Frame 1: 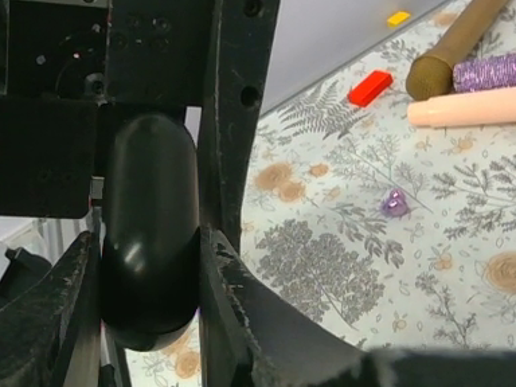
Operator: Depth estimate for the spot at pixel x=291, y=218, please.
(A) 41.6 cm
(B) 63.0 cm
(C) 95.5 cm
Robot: B
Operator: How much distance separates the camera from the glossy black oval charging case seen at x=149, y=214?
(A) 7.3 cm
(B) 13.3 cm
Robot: B
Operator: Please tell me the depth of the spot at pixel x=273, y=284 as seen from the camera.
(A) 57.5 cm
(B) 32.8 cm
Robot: A
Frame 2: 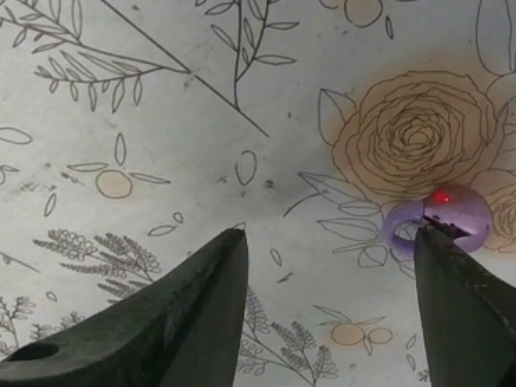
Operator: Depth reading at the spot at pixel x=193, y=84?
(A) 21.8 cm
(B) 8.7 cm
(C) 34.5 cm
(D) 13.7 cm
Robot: D
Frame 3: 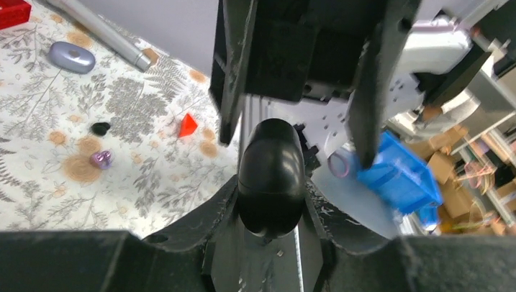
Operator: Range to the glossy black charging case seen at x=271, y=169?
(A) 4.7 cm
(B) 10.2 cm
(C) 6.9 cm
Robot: B
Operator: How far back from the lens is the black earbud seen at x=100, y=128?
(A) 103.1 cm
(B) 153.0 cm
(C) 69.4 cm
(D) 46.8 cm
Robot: D
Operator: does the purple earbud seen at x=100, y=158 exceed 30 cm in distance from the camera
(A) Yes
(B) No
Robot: A
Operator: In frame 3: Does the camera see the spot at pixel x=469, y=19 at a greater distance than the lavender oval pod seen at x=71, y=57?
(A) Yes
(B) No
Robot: A
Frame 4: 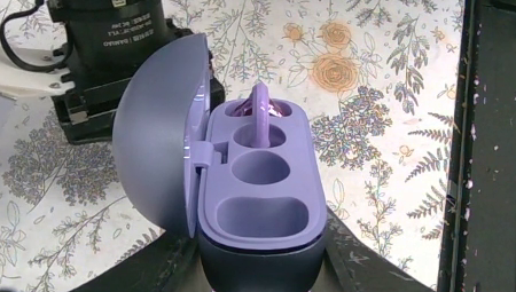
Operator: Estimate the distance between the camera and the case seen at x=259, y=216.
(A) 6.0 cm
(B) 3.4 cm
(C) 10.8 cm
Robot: C
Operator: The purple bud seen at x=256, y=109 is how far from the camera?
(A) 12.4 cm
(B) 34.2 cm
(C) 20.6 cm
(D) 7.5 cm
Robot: A
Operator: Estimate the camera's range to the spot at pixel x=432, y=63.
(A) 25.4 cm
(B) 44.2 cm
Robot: B
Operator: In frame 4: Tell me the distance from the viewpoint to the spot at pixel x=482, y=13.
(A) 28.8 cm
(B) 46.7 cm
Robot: B
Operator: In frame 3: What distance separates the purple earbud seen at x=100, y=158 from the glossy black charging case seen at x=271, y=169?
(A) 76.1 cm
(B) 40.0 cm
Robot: B
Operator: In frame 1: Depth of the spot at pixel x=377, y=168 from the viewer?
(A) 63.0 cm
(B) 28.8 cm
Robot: A
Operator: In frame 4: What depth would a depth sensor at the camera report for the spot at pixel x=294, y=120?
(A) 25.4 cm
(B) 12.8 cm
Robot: B
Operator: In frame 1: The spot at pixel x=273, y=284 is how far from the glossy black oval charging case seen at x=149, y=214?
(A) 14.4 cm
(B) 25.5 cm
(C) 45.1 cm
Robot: C
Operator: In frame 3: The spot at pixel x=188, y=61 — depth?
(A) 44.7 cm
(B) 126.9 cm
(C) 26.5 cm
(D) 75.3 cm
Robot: D
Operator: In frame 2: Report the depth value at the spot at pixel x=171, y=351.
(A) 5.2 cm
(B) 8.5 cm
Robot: B
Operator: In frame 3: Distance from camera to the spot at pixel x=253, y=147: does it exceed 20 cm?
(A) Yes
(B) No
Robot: B
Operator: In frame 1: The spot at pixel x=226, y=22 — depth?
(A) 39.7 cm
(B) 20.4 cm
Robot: B
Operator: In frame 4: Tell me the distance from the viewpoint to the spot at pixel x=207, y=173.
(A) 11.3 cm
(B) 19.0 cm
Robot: A
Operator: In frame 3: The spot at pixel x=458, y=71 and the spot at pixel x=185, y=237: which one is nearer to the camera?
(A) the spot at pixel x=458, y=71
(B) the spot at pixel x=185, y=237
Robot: B
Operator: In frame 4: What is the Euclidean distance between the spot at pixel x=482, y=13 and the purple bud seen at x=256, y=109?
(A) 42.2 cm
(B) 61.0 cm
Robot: A
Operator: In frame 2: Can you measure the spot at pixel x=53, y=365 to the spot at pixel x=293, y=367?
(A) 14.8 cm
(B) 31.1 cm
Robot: A
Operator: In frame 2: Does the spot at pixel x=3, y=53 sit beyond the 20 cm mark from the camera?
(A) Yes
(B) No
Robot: B
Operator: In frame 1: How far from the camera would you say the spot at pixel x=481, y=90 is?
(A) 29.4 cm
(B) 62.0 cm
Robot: B
